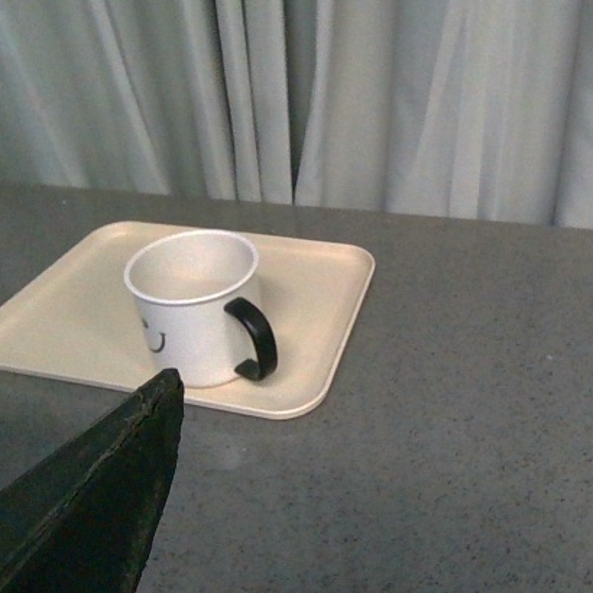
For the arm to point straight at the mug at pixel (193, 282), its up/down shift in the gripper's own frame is 17.7 cm down.
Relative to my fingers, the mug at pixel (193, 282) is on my left.
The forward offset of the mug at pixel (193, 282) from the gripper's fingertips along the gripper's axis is 31.5 cm.
